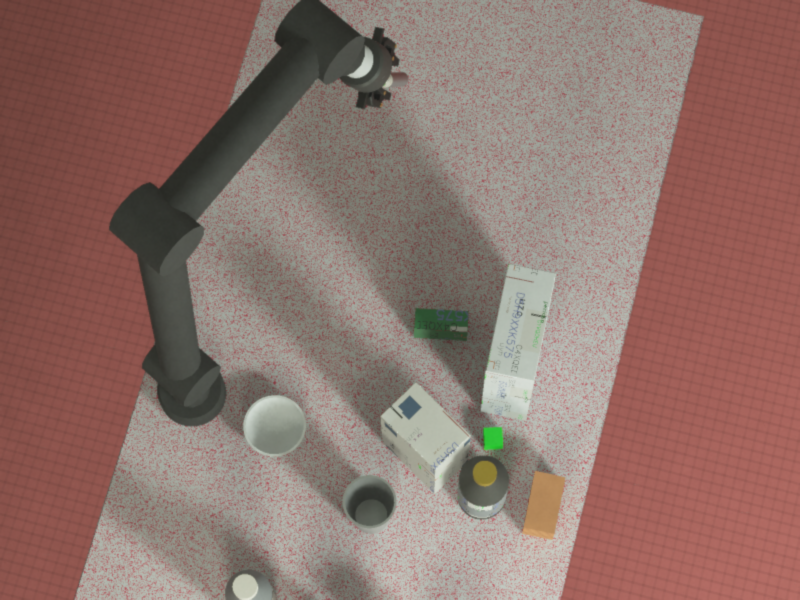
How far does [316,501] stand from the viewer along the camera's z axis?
2714 mm

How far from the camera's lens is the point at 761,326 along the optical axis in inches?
144.59

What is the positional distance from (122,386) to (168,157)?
0.441 m

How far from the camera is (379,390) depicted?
108.55 inches

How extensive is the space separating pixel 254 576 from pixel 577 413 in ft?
1.646

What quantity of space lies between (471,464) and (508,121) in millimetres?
532

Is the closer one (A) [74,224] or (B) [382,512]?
(B) [382,512]

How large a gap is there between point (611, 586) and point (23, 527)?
1030 mm

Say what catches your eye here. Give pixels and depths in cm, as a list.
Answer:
- bottle (482,487): 258.5 cm

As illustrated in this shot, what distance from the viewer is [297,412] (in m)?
2.730

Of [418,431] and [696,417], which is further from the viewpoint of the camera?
[696,417]

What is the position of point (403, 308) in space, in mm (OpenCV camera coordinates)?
(5, 12, 2790)

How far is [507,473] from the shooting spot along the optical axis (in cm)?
261.5

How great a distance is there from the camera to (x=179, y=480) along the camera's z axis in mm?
2724

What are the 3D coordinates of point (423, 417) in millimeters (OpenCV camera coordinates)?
(30, 149, 2586)

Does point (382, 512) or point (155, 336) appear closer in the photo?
point (155, 336)

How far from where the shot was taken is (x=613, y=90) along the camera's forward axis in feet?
9.446

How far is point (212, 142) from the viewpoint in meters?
2.199
